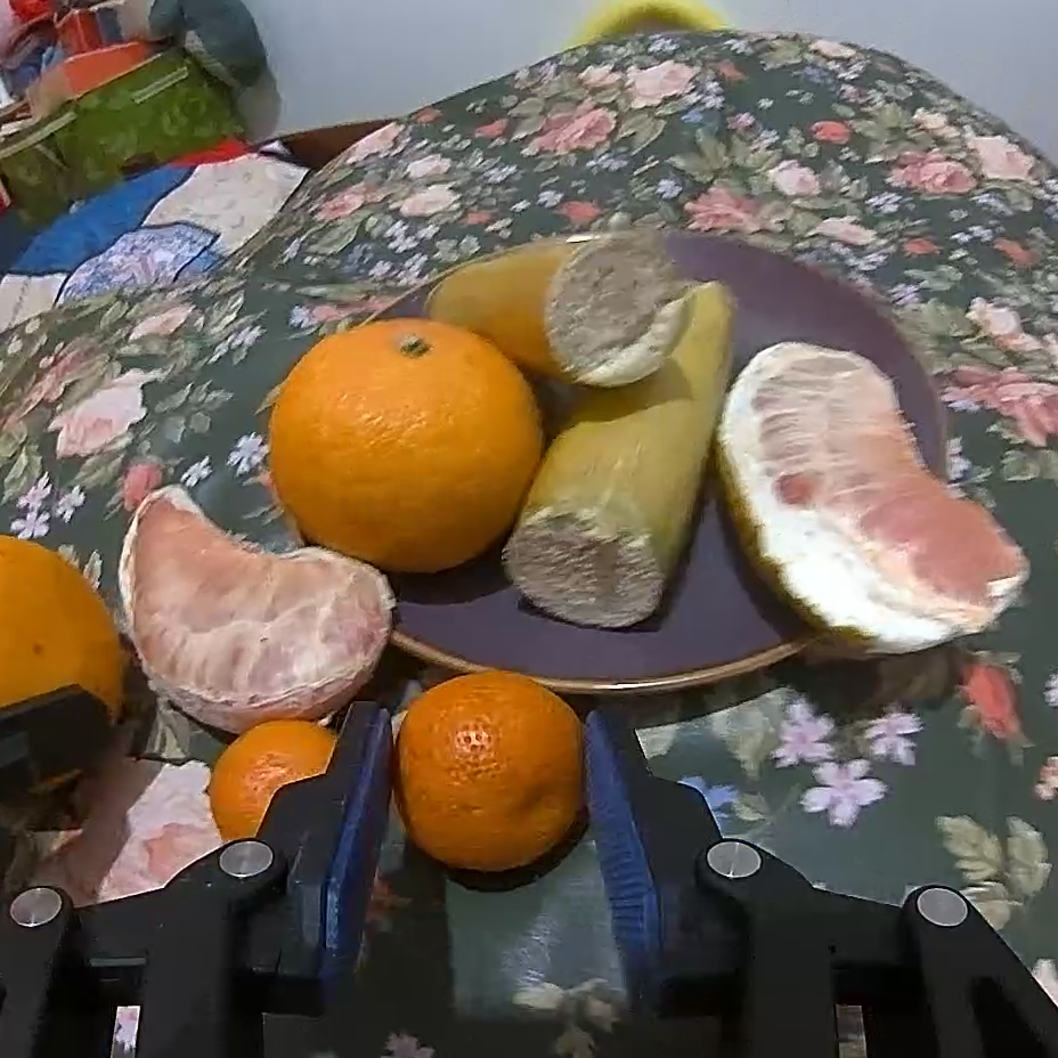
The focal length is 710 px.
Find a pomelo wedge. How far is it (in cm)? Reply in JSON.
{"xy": [251, 636], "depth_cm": 14.9}
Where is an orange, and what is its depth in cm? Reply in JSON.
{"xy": [403, 430], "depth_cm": 14.6}
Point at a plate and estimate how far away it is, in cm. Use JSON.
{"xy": [719, 626], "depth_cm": 14.4}
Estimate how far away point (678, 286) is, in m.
0.144
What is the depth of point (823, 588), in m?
0.121
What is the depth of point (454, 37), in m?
1.158
